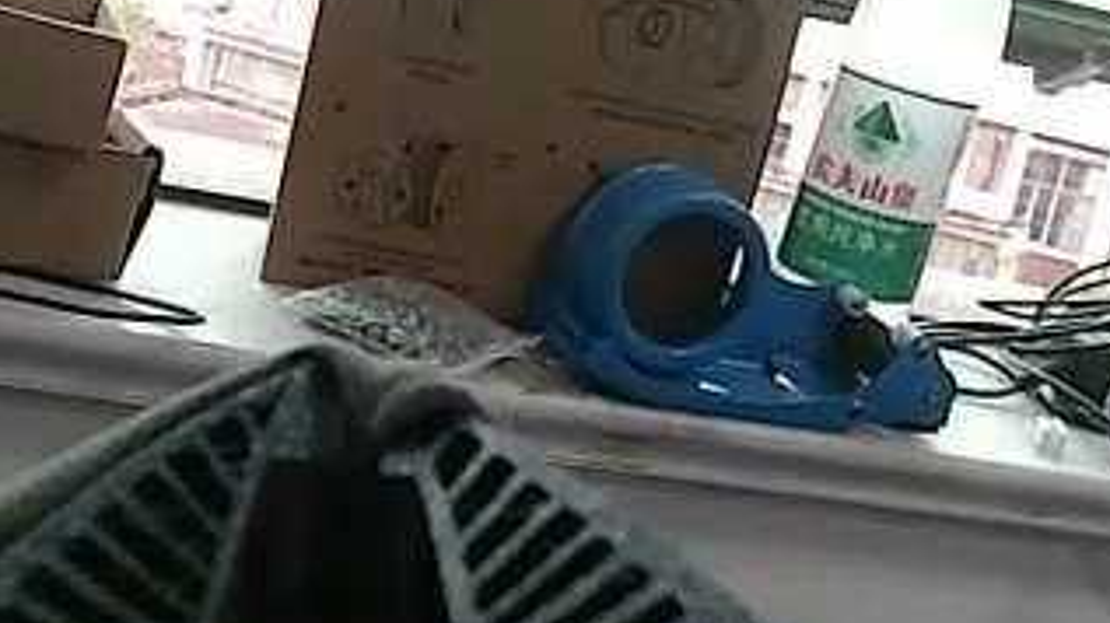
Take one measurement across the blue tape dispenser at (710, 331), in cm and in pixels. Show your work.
Physical size ≈ 13.7 cm
Endpoints: (567, 219), (835, 428)
Apparent size = sqrt((835 - 567)^2 + (428 - 219)^2) = 340 px
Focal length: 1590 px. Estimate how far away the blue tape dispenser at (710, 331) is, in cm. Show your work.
Depth = focal length * physical size / apparent size = 1590 * 13.7 / 340 = 64.1 cm
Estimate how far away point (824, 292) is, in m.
0.668
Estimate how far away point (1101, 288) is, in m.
0.820
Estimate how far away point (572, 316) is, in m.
0.651
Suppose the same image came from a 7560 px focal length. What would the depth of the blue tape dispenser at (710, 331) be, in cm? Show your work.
Depth = focal length * physical size / apparent size = 7560 * 13.7 / 340 = 304.6 cm
